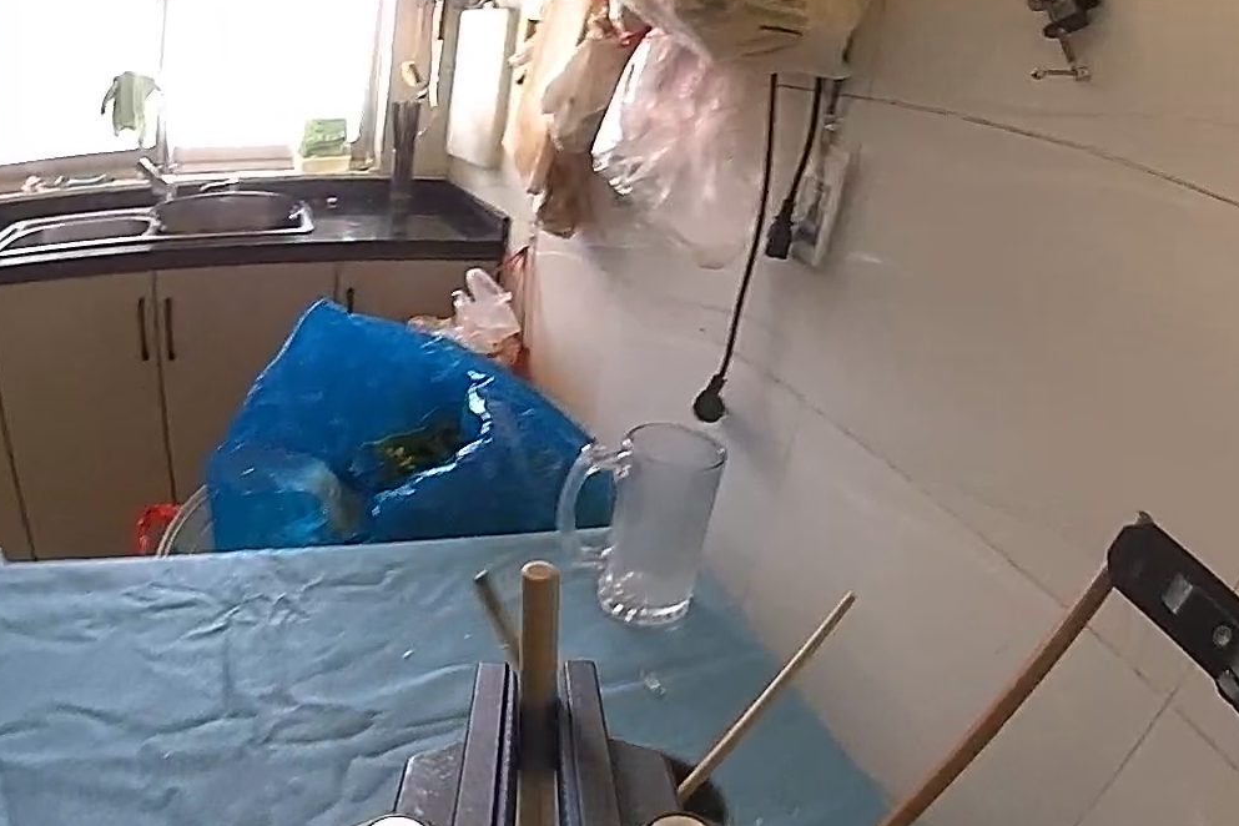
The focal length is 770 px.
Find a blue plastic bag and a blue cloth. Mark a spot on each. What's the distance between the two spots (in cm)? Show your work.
Blue plastic bag: pixel (373, 432), depth ≈ 92.6 cm
Blue cloth: pixel (96, 730), depth ≈ 43.7 cm
Offset across the image ≈ 25.1 cm
Depth offset = 92.6 − 43.7 = 48.9 cm
Straight-line distance = √(offset across the image² + depth offset²) = √(25.1² + 48.9²) = 55.0 cm
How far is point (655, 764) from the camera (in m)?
0.095
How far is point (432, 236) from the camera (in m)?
1.493
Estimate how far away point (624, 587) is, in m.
0.630
